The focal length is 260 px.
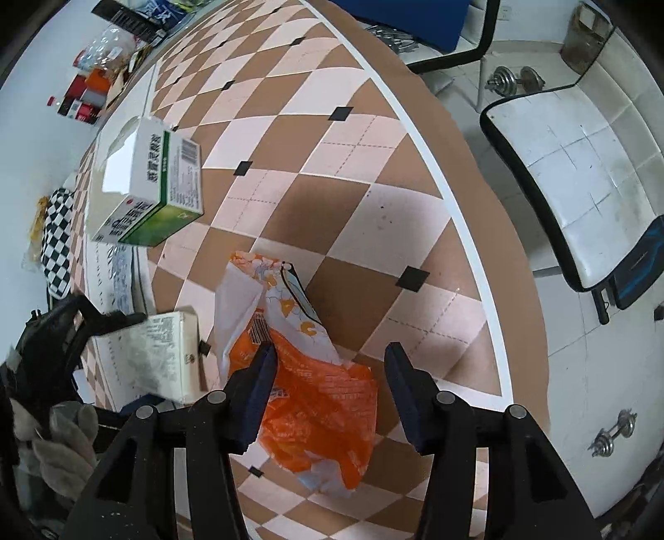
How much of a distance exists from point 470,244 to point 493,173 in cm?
88.2

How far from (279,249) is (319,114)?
0.341 feet

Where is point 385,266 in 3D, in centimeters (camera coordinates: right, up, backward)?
(3.2, 0.9, -14.2)

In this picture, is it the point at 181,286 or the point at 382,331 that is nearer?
the point at 382,331

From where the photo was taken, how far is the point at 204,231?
189mm

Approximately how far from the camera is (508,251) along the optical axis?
4.90 inches

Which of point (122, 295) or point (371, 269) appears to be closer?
point (371, 269)

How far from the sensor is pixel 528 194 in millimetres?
375

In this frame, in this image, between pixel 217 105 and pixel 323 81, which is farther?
pixel 217 105

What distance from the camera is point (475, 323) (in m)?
0.125

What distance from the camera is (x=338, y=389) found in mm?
119

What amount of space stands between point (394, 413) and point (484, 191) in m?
0.149

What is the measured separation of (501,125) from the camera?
1.194 ft

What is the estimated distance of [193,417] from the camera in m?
0.063

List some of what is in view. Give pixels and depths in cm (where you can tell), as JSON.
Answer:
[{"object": "checkered tablecloth", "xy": [332, 166], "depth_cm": 15.3}, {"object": "white chair", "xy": [581, 166]}]

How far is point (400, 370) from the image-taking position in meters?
0.092

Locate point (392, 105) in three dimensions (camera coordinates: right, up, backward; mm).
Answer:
(43, 120, -139)

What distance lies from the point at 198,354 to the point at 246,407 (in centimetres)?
14.6
